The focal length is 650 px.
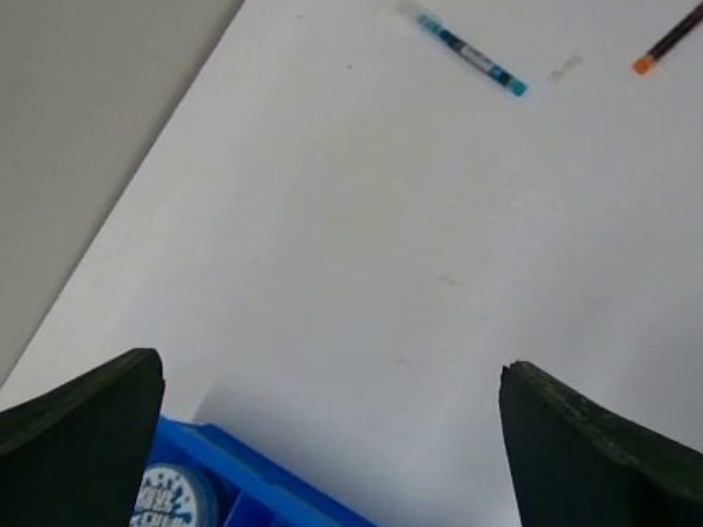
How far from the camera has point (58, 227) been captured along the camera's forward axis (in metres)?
0.558

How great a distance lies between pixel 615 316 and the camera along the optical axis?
398 millimetres

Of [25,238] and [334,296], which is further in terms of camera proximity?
[25,238]

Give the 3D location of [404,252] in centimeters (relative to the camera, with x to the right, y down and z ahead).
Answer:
(3.8, -0.8, 46.7)

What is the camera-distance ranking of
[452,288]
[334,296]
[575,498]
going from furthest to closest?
[334,296] > [452,288] > [575,498]

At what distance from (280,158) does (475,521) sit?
0.318 meters

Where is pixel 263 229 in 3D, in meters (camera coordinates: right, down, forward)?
(-0.071, -0.027, 0.522)

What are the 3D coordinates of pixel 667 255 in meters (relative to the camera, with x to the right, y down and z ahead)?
(0.196, -0.005, 0.399)

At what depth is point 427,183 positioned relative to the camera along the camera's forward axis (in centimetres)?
47.9

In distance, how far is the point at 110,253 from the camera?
1.894 ft

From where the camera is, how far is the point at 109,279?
56.7 centimetres

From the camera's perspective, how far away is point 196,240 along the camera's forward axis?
1.786ft

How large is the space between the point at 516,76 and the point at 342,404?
0.885 ft

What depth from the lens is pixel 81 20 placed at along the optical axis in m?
0.498

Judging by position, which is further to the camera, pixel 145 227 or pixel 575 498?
pixel 145 227

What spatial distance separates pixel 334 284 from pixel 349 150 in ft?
0.365

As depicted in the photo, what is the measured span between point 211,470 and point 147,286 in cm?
19.5

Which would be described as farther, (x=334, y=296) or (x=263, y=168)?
(x=263, y=168)

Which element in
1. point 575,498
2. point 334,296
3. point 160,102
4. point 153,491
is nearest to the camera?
point 575,498

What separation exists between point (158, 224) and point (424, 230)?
24.2 cm

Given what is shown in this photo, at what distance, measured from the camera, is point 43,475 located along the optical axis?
0.095 meters

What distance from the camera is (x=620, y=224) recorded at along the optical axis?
0.416 meters

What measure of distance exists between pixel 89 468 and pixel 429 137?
41.4 cm
